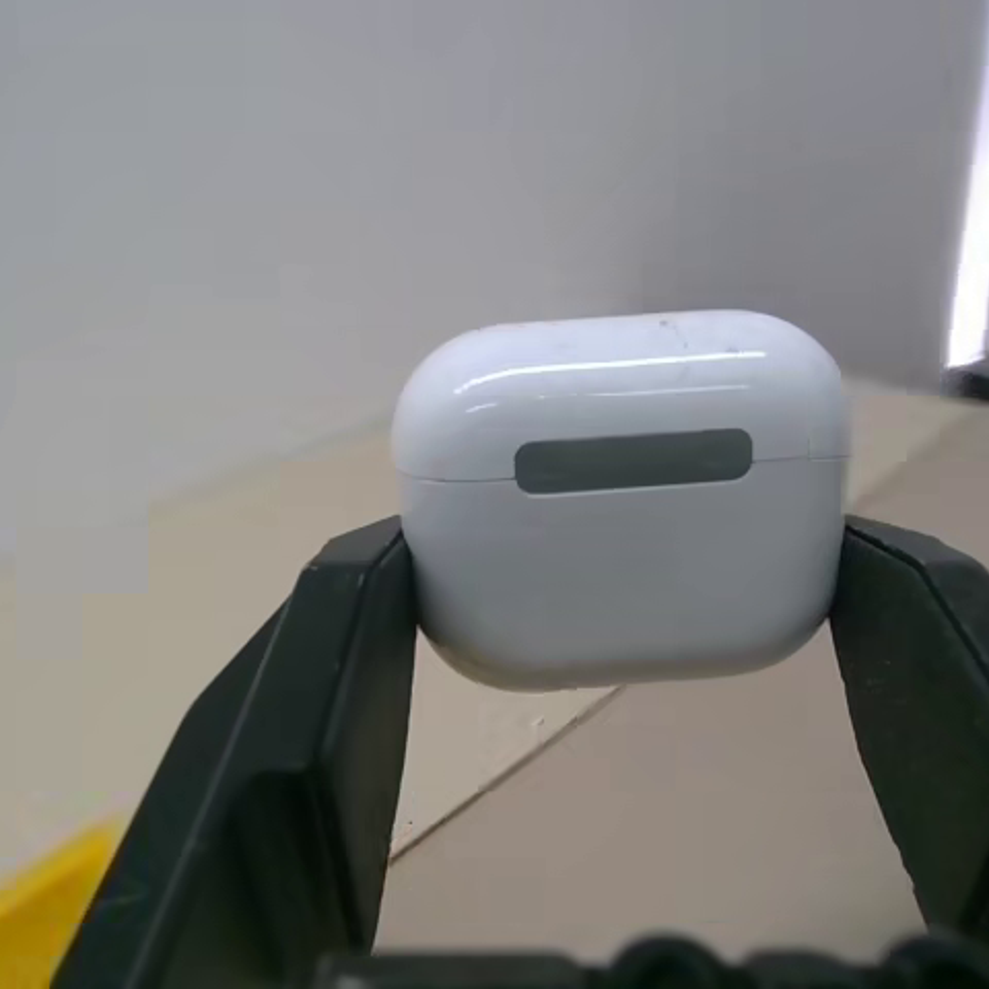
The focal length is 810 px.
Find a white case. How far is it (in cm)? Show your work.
Location: (623, 483)
Opposite edges: (402, 517), (844, 482)
Apparent span = √((844 − 402)² + (517 − 482)²) = 443 px
Physical span ≈ 4.7 cm
Distance = focal length × physical span ÷ apparent span = 810 × 4.7 ÷ 443 = 8.6 cm
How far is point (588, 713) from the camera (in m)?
0.363
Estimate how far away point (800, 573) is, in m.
0.088
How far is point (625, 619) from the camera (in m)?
0.090
